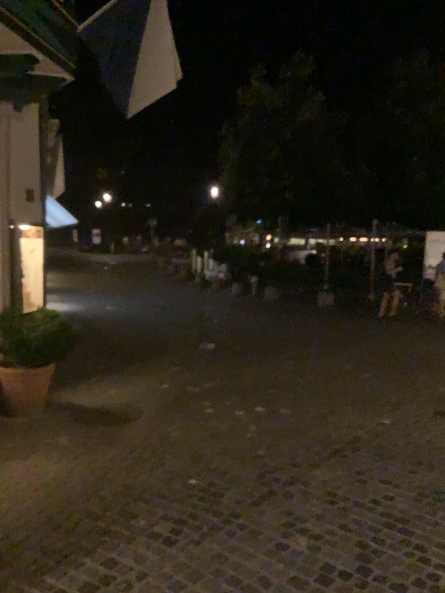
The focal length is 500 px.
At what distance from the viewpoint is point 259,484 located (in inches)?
137

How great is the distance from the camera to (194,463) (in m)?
3.81

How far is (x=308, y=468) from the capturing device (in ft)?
12.4

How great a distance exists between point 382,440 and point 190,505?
2.03 m

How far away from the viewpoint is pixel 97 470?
366cm

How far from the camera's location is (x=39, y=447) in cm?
405

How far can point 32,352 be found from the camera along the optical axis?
466cm

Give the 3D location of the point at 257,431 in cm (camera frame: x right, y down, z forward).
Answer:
(32, 128, 454)

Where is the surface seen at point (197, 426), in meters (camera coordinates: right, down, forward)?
(-0.23, 1.26, 4.64)

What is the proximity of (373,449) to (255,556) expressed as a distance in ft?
6.17

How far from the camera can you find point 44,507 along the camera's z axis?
10.2 feet

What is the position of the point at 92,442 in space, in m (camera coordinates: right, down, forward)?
(-1.08, 1.28, 4.19)

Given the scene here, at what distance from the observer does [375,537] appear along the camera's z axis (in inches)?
113

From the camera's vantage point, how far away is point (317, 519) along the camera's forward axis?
3059mm
